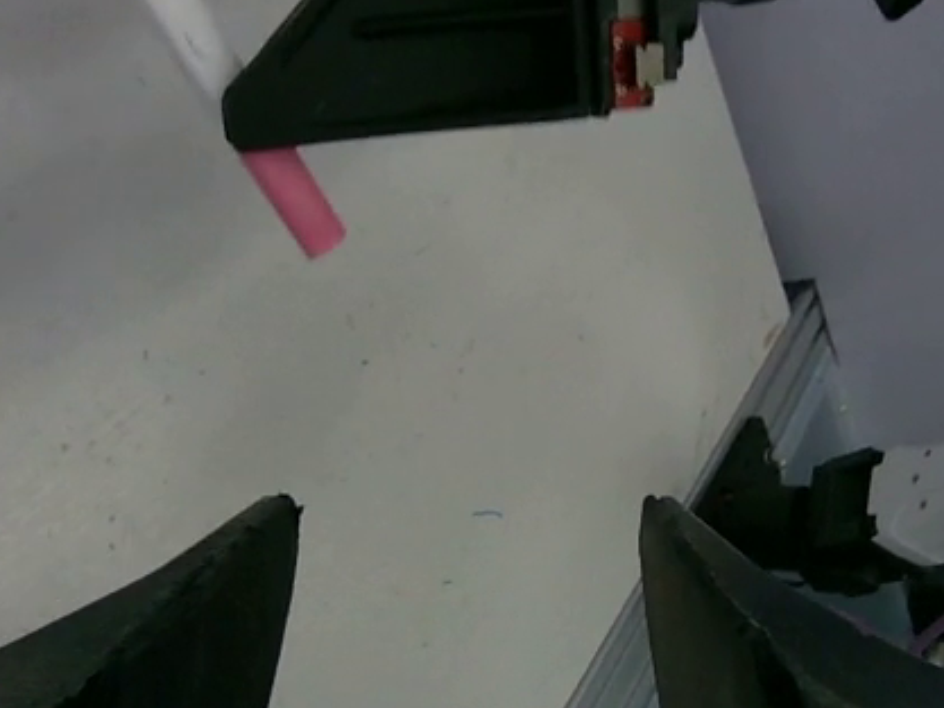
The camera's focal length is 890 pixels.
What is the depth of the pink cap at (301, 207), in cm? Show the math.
Physical span ~ 2.6 cm
Edges: (266, 152), (329, 251)
Span in the image = sqrt((329 - 266)**2 + (251 - 152)**2) = 117 px
Distance = focal length * physical span / span in the image = 890 * 2.6 / 117 = 19.8 cm
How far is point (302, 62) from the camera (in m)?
0.190
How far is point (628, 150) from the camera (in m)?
0.611
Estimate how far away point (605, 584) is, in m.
0.555
